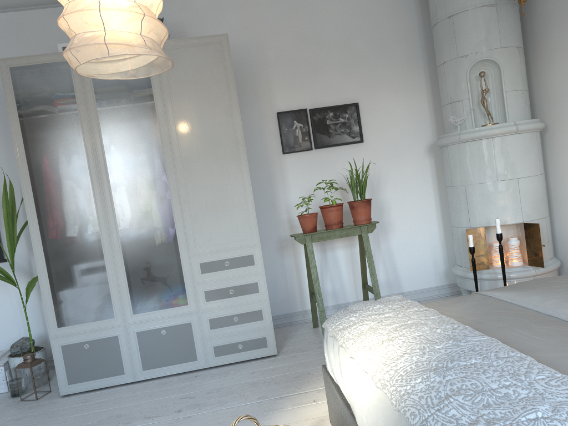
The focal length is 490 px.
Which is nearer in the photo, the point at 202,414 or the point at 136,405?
the point at 202,414

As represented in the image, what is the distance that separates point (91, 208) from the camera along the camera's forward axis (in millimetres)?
5632

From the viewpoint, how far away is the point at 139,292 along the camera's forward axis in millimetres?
5682

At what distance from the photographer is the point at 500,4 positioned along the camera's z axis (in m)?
3.46

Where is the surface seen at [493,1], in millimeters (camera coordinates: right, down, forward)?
(1472, -1543, 3449)

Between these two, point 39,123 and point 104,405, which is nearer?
point 104,405

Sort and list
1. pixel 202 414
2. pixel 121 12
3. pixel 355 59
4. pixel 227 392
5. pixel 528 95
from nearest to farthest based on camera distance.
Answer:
pixel 121 12, pixel 202 414, pixel 227 392, pixel 528 95, pixel 355 59

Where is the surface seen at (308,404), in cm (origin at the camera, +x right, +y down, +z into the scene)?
(13, 95, 255)

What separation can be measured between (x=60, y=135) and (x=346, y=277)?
403cm

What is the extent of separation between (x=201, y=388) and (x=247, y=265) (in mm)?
823

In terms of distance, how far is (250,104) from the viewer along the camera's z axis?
399 centimetres

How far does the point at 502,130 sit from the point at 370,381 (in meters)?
2.57

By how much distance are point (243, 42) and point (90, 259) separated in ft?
10.7

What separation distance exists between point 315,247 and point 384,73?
61.6 inches

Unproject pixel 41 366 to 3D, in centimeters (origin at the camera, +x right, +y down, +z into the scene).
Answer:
(-162, 97, 328)

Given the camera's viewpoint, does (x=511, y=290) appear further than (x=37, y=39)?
No

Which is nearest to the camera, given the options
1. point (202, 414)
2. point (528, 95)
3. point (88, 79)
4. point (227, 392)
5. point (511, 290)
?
point (511, 290)

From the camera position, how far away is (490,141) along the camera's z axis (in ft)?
11.4

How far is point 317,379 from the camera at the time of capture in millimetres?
2851

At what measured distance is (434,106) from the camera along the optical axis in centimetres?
419

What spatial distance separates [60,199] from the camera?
18.8 feet

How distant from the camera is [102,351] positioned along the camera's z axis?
3210 mm

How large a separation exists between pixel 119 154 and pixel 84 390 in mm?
3229
